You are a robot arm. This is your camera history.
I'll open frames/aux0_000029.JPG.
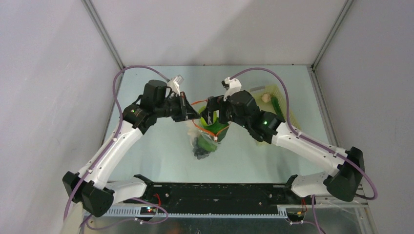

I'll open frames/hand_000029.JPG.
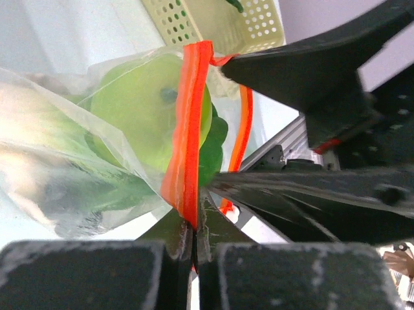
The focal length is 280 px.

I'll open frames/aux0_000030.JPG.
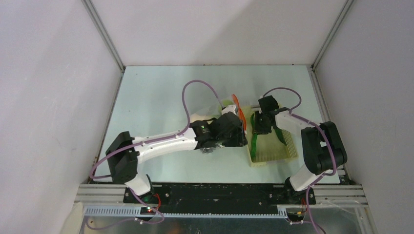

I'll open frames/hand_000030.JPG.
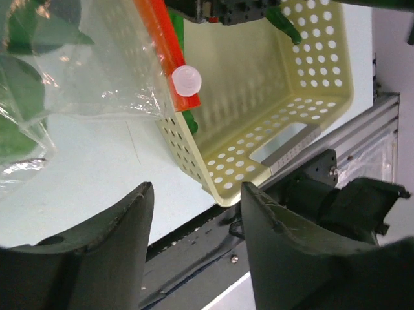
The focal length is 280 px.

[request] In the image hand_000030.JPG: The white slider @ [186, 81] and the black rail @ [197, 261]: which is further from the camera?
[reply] The black rail
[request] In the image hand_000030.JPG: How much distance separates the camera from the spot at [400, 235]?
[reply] 27.0 centimeters
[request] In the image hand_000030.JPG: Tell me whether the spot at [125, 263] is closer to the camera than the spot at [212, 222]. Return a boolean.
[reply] True
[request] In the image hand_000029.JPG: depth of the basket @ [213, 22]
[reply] 51.2 centimeters
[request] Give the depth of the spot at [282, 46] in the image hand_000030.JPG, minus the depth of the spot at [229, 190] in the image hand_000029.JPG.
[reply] 20.5 centimeters
